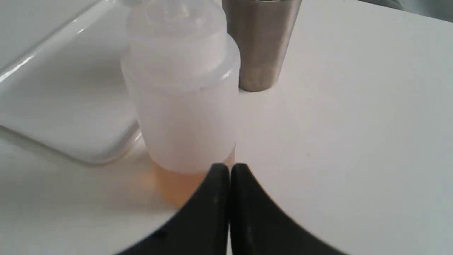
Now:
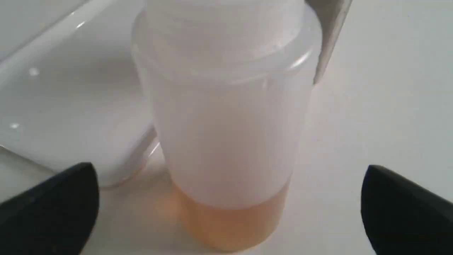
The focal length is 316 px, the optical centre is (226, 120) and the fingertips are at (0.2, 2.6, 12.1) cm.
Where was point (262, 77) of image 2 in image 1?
[199, 88]
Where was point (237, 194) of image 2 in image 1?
[190, 162]
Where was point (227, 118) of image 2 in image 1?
[179, 113]
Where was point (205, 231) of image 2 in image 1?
[172, 193]
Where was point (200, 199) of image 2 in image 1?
[168, 167]
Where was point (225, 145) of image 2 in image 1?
[179, 130]
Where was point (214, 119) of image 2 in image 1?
[171, 113]
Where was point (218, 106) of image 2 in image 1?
[173, 106]
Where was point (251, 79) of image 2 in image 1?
[192, 90]
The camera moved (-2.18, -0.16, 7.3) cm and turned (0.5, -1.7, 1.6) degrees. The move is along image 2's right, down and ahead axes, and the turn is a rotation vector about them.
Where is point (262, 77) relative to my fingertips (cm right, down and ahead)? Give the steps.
In image 1: (199, 88)
Lens distortion: small
With the camera's turn undone = (199, 88) rotated by (-0.5, 1.7, -1.6) degrees = (208, 91)
Disparity in x = 208 - 262 = -54 px
Pixels from centre = 208 - 226 = -18 px
Depth = (focal length * move right - pixels from centre * move ahead) / disparity = (316 * (-2.18) - (-18) * 7.3) / (-54) = (-688.88 - (-131.4)) / (-54) = -557.48 / (-54) = 10.3 cm
Right of the camera = (x - centre x) * depth / focal length = (262 - 226) * 10.3 / 316 = 1.2 cm
Down from the camera = (y - centre y) * depth / focal length = (77 - 120) * 10.3 / 316 = -1.4 cm
Offset = (right, down, depth) - fingertips = (1.2, -1.4, 10.3) - (0.2, 2.6, 12.1) = (1.0, -4.0, -1.8) cm
Between the fingers? no
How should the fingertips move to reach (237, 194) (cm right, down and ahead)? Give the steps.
In image 1: (190, 162)
Lens distortion: small
With the camera's turn undone = (190, 162) rotated by (-0.5, 1.7, -1.6) degrees = (201, 166)
Disparity in x = 201 - 237 = -36 px
Pixels from centre = 201 - 226 = -25 px
Depth = (focal length * move right - pixels from centre * move ahead) / disparity = (316 * (-2.18) - (-25) * 7.3) / (-36) = (-688.88 - (-182.5)) / (-36) = -506.38 / (-36) = 14.1 cm
Right of the camera = (x - centre x) * depth / focal length = (237 - 226) * 14.1 / 316 = 0.5 cm
Down from the camera = (y - centre y) * depth / focal length = (194 - 120) * 14.1 / 316 = 3.3 cm
Offset = (right, down, depth) - fingertips = (0.5, 3.3, 14.1) - (0.2, 2.6, 12.1) = (0.3, 0.7, 2.0) cm
Between the fingers? no
